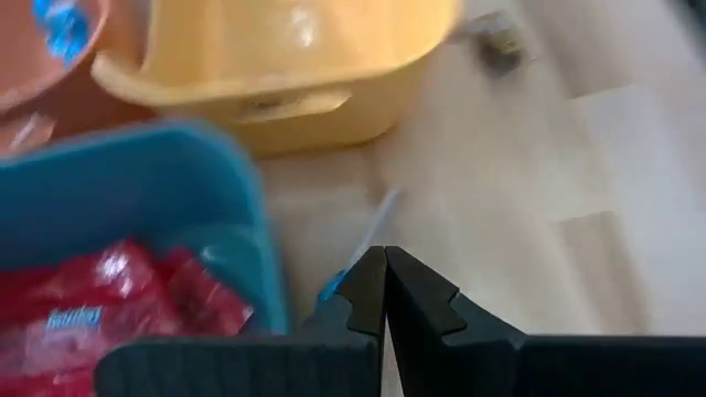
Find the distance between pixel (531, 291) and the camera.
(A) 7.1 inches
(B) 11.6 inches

(A)

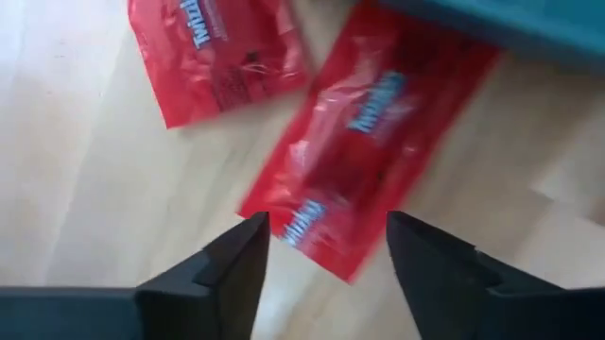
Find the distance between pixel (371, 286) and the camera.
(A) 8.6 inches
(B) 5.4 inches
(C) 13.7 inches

(B)

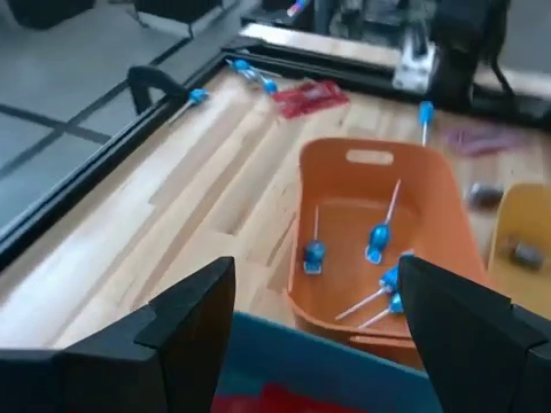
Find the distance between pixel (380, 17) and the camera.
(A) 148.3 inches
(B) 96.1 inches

(B)

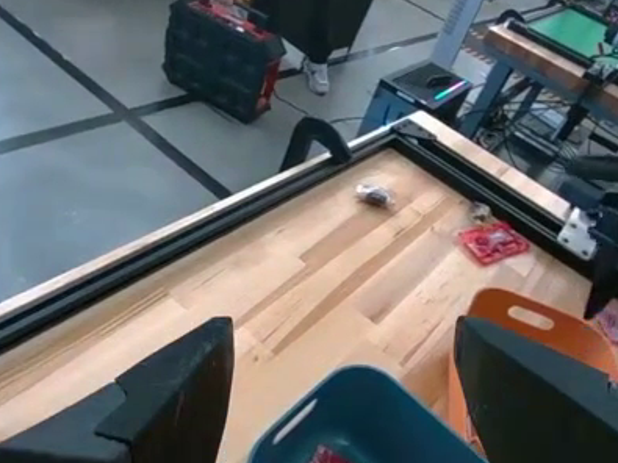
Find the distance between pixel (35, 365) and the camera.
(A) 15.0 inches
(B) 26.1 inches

(A)

